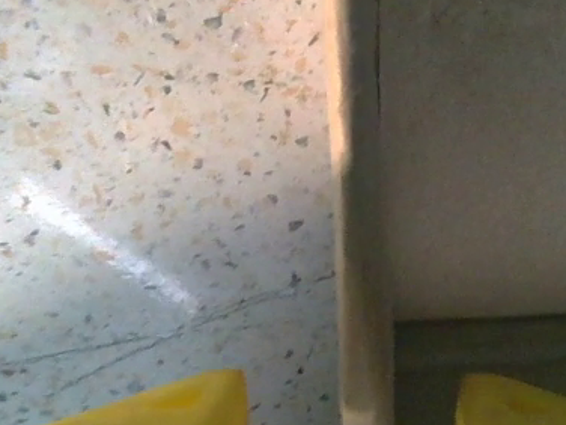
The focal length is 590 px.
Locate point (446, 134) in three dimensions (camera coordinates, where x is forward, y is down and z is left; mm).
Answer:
(122, -17, -35)

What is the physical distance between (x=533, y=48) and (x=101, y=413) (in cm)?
10.1

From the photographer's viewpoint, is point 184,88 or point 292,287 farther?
point 292,287

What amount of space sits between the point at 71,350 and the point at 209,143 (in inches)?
2.45

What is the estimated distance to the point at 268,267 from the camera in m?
0.141

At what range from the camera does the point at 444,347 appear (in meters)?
0.140

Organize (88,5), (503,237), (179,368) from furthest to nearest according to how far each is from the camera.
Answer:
(179,368) → (503,237) → (88,5)

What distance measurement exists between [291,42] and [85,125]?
0.143 feet

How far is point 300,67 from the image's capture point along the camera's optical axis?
11.8cm

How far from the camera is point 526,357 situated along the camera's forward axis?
0.456ft

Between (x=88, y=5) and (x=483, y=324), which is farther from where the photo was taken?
(x=483, y=324)

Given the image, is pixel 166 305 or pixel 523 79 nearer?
pixel 523 79

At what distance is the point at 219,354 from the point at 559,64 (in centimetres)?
10.6

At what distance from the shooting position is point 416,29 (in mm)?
113

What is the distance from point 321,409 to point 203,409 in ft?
0.313

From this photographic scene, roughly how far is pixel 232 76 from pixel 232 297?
55 millimetres

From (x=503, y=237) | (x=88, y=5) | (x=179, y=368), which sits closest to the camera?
(x=88, y=5)

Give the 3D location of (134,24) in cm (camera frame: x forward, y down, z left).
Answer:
(11.0, -3.5, 2.7)

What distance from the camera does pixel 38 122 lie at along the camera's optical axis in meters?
0.117

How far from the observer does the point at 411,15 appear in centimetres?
11.2

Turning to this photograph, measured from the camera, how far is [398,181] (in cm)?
12.8

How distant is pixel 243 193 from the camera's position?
130mm

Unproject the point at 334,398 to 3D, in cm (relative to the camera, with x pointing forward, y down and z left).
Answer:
(16.6, 5.2, -1.5)
